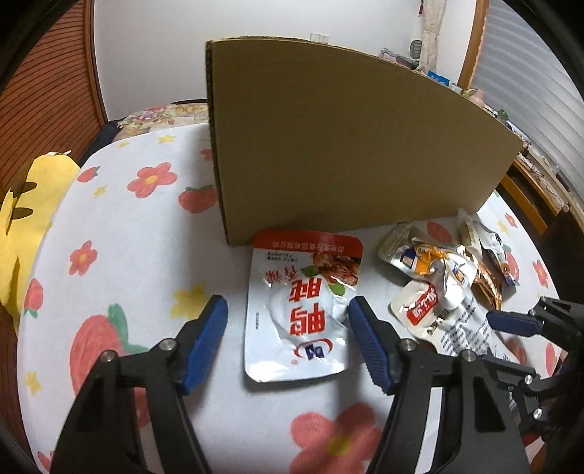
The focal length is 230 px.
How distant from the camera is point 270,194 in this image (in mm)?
118

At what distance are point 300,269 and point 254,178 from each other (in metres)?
0.056

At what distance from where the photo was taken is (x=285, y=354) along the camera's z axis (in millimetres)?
100

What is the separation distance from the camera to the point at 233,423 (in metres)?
0.082

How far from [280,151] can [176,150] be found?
186 millimetres

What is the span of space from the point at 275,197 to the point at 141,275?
0.102 meters

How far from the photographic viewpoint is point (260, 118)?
3.17 inches

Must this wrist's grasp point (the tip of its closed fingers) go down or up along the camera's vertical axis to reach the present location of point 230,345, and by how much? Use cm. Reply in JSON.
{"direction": "down", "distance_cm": 2.1}

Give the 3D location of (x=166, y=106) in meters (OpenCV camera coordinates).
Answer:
(-0.670, -0.737, 0.916)

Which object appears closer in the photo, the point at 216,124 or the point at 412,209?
the point at 216,124

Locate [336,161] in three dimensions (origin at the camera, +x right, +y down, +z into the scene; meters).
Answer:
(0.024, -0.041, 0.109)

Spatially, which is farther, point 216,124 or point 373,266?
point 373,266

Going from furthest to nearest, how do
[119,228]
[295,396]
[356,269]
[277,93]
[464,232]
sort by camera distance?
[464,232]
[119,228]
[356,269]
[295,396]
[277,93]

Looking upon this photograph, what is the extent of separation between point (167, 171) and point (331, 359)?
215 mm

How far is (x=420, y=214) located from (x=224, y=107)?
0.181m

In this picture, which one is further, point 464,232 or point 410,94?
point 464,232

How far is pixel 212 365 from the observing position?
0.100 metres

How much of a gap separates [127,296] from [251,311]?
8.5cm

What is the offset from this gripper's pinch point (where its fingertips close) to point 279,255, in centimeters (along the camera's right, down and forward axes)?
(-0.6, -2.7, 0.1)

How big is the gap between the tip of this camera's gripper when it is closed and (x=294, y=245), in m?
0.033

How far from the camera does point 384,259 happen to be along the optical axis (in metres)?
0.148

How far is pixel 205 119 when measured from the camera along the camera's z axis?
0.880 metres

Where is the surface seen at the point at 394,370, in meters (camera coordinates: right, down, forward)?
(0.035, 0.043, 0.060)

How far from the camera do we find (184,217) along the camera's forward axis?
0.523ft

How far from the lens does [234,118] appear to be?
0.078 metres

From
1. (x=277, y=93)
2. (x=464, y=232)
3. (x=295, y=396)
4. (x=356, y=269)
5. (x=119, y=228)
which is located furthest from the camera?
(x=464, y=232)

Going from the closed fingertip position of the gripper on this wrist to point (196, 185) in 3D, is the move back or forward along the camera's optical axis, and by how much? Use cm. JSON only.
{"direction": "forward", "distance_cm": 5.3}
